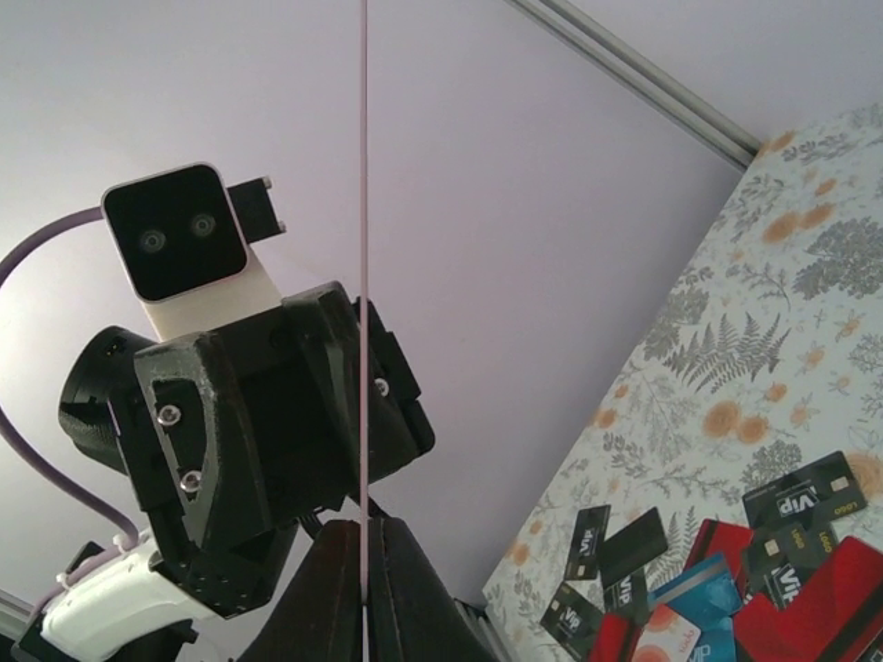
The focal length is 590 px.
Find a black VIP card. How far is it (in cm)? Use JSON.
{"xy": [592, 516], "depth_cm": 66.6}
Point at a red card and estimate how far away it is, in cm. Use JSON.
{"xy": [860, 586], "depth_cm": 38.6}
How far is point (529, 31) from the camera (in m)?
0.754
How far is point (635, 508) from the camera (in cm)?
61.2
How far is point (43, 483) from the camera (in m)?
0.758
